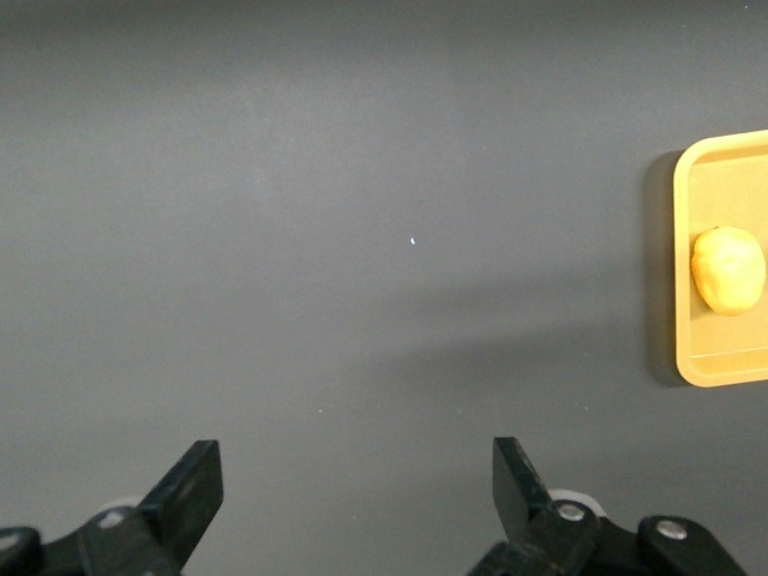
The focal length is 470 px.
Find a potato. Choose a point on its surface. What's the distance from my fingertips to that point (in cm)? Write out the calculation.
Where the fingertips would meet: at (358, 469), depth: about 16.4 cm
Potato: at (729, 269), depth: about 46.1 cm
Ahead = object depth - fingertip depth = 46.1 - 16.4 = 29.7 cm
Right of the fingertips: about 35.1 cm
Down from the fingertips: about -8.6 cm
Total distance = sqrt(ahead^2 + right^2 + down^2) = sqrt(29.7^2 + 35.1^2 + (-8.6)^2) = 46.8 cm
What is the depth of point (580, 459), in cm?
55.2
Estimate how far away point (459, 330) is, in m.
0.52
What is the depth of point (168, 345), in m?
0.52
